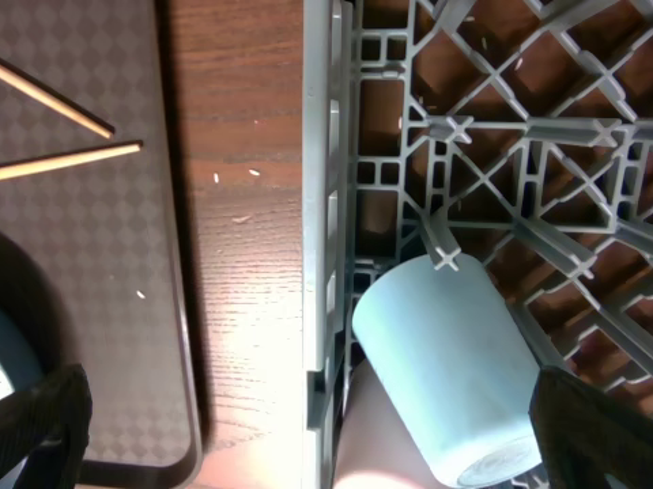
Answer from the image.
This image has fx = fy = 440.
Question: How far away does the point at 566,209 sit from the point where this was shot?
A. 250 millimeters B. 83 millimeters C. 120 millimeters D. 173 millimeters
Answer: A

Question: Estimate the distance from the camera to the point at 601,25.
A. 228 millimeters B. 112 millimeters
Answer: A

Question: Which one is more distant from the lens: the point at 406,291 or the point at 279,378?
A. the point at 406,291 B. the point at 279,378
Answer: B

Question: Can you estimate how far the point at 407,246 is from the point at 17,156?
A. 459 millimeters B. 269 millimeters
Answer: B

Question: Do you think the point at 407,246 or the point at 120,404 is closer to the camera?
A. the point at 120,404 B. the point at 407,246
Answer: B

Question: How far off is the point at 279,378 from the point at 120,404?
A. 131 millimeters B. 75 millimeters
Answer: A

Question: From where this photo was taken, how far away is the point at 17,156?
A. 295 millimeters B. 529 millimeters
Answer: A

